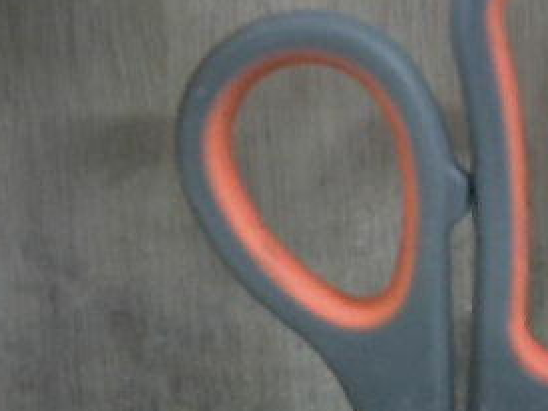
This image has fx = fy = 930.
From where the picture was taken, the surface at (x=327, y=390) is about 193 mm away.
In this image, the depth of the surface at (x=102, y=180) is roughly 192 mm.
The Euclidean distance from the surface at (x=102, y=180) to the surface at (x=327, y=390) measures 63 mm.
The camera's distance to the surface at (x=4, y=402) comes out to 202 mm.
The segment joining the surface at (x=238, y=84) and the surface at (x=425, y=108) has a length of 27 mm.
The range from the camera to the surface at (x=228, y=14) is 183 mm.
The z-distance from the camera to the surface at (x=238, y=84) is 133 mm.
